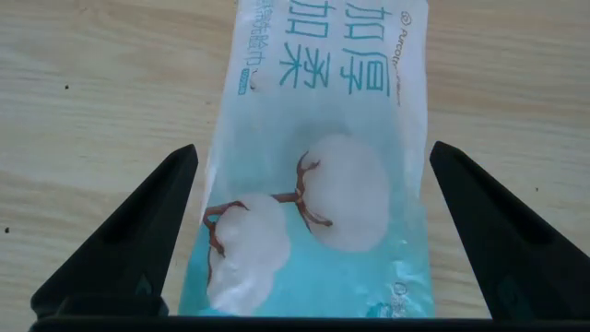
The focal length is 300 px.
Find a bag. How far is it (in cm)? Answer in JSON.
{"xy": [310, 250], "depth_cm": 12.1}
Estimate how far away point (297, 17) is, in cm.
15.3
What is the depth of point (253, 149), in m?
0.134
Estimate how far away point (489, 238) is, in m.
0.086
